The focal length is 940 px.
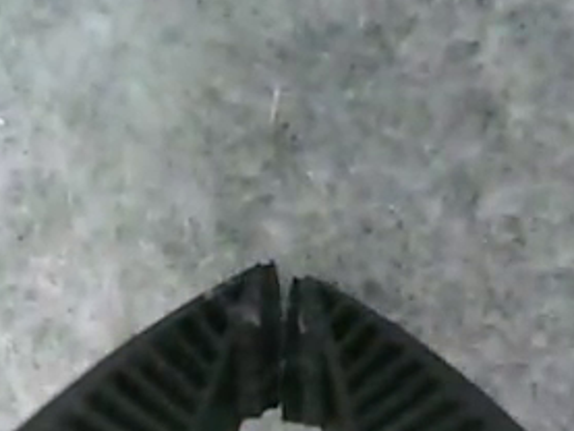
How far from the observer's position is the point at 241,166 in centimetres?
12.7

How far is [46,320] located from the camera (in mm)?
138

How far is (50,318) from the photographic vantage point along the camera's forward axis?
138 mm

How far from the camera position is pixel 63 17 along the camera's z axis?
127mm

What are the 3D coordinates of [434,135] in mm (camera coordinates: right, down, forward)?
(20, -11, 124)

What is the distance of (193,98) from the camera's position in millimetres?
126

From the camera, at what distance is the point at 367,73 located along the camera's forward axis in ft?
0.402

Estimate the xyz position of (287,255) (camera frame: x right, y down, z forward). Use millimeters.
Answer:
(0, 6, 131)

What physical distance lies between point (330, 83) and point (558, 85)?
0.030m

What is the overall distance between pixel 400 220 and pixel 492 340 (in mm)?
21

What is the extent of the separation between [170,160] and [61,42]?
0.022 meters

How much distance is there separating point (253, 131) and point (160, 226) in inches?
0.76

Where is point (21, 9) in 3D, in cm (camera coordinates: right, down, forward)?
(-3.6, -2.8, 12.8)

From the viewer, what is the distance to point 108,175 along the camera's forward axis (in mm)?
132

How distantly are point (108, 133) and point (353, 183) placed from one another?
0.035 metres

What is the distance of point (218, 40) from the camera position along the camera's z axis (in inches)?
4.88

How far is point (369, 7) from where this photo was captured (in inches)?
4.79
